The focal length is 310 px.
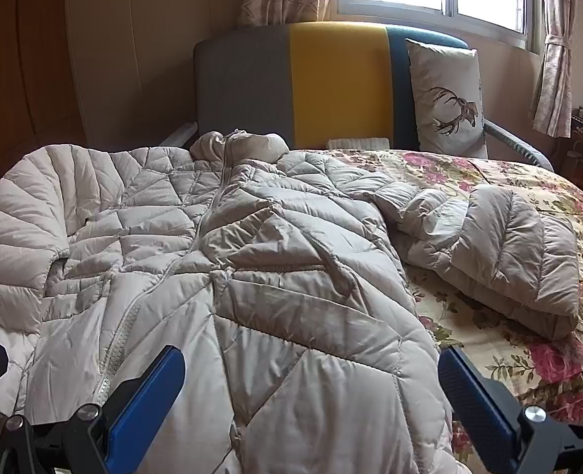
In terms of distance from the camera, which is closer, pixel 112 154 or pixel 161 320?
pixel 161 320

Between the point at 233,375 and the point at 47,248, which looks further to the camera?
the point at 47,248

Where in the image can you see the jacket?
[220, 249]

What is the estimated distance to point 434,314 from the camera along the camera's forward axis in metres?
0.255

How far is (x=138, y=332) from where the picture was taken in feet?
0.644

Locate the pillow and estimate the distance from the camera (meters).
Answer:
(447, 94), 0.919 meters

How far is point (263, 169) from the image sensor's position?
18.13 inches

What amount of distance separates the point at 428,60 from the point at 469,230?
0.962m

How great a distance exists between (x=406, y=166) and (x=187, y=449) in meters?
0.521

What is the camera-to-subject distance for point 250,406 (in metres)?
0.143

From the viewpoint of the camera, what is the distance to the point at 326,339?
0.554ft

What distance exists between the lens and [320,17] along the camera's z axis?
1.054m

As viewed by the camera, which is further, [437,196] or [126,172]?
[126,172]

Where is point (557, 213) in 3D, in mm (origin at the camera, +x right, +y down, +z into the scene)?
(465, -56, 390)

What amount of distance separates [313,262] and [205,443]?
0.141m

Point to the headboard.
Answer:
(334,79)

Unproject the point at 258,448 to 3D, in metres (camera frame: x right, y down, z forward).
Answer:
(-0.018, 0.104, 0.126)

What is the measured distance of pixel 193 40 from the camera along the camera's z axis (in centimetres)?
115.8

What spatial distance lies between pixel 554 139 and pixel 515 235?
6.101 ft

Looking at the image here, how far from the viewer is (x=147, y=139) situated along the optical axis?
1.395m
